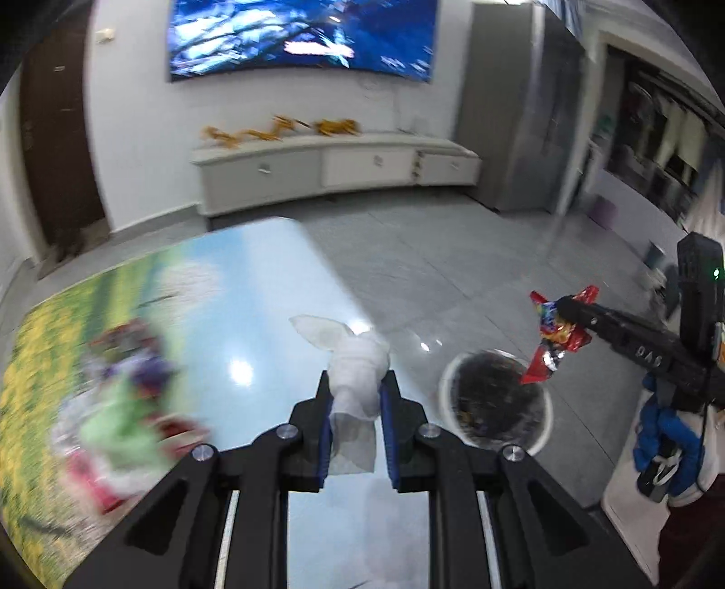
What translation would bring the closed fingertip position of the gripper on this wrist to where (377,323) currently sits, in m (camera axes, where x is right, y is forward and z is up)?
(0.060, 0.777, -0.024)

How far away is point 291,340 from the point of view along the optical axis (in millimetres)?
267

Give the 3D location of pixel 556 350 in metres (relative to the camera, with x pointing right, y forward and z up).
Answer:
(0.187, 0.213, -0.042)

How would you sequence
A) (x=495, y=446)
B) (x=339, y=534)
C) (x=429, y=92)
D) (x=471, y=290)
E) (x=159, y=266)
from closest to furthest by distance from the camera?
1. (x=339, y=534)
2. (x=159, y=266)
3. (x=495, y=446)
4. (x=471, y=290)
5. (x=429, y=92)

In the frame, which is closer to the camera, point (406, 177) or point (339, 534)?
point (339, 534)

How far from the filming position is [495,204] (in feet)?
5.705

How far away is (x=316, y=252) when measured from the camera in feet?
1.233

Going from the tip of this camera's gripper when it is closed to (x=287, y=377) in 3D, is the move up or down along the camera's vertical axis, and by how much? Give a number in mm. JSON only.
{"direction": "down", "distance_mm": 30}

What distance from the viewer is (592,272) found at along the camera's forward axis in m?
1.418

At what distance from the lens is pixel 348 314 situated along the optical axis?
300 millimetres

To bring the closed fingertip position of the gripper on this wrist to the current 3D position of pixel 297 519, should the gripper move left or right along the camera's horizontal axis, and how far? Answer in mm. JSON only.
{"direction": "left", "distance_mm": 43}

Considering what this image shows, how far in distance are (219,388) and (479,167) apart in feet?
6.853

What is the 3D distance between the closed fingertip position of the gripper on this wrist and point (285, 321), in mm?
173

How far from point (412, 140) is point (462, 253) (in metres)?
0.806

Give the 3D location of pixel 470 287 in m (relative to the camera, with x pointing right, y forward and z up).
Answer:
(0.468, 1.102, 0.075)

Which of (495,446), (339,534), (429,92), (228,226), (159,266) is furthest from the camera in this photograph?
(429,92)

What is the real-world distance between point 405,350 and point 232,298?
0.626 m

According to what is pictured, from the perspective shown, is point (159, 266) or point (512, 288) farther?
point (512, 288)

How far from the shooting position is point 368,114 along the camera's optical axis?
1.430m

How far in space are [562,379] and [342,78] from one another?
71.19 inches

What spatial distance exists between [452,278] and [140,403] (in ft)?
3.748

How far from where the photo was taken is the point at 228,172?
1.047 meters

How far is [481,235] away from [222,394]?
159.2 centimetres

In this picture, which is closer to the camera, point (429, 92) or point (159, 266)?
point (159, 266)

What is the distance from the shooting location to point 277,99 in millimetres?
1132

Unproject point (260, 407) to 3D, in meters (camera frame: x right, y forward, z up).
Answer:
(-0.083, 0.213, -0.086)

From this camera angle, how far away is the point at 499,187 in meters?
1.651
